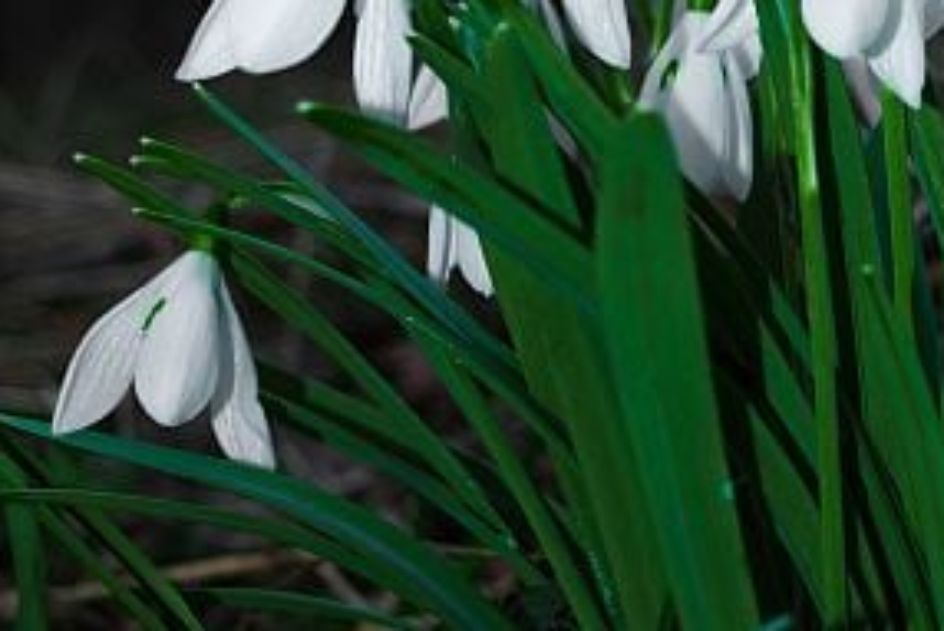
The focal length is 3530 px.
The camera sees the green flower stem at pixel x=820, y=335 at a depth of 364mm.
